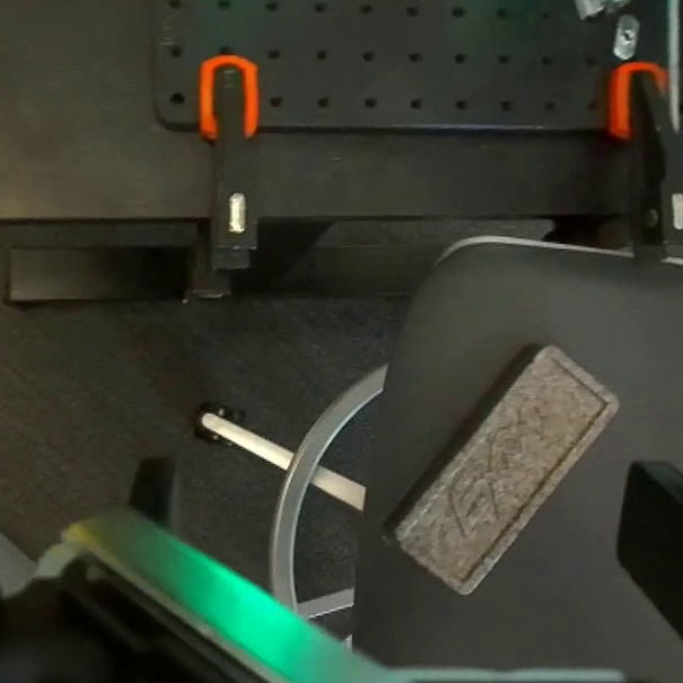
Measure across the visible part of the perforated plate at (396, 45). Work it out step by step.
Real span ≈ 25.5 cm
Opposite edges: (156, 46), (611, 46)
Span in pixels = 611 - 156 = 455 px
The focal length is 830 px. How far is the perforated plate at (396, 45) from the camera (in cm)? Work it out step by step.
Distance = focal length · real span / span in pixels = 830 · 25.5 / 455 = 46.5 cm
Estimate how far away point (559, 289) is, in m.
0.449
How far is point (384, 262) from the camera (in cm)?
117.0
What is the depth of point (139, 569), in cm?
10.8
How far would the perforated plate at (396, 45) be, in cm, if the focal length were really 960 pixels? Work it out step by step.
Distance = focal length · real span / span in pixels = 960 · 25.5 / 455 = 53.8 cm
